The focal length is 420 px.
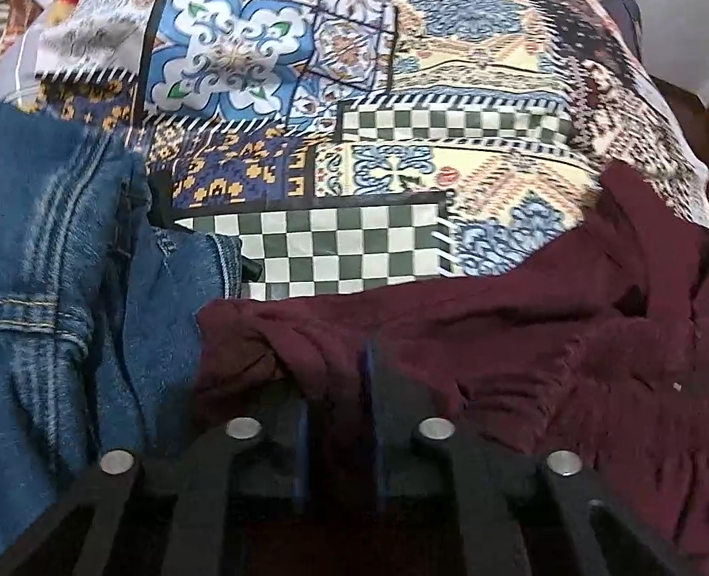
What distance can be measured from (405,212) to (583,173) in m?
0.141

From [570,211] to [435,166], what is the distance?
89 mm

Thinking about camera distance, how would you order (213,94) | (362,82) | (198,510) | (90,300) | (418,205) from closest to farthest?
(198,510), (90,300), (418,205), (213,94), (362,82)

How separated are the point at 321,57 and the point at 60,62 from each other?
21.3 cm

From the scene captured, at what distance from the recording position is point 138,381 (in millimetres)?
114

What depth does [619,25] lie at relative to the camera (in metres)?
0.960

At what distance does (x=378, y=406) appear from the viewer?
0.284 feet

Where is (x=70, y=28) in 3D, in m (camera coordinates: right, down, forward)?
(-0.217, -0.191, 0.215)

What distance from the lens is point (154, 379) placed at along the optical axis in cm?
11.7

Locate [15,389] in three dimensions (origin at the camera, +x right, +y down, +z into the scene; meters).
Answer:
(-0.089, 0.030, 0.081)

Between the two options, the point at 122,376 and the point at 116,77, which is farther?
the point at 116,77

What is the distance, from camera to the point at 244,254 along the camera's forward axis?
9.24 inches

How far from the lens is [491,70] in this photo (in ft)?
1.060

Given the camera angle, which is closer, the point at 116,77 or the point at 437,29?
the point at 116,77

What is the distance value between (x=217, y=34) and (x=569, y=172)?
27.4cm

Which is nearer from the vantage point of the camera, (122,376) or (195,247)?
(122,376)

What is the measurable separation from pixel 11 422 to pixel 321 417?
8.3cm

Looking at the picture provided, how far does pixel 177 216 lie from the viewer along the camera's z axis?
23.9cm

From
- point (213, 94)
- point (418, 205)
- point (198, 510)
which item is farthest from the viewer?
point (213, 94)

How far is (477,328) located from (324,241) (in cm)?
10.2

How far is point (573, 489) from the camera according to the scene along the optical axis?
59 millimetres

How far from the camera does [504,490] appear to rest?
0.213 feet

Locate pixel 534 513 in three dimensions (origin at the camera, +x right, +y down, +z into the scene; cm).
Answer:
(3.2, 4.1, 6.2)
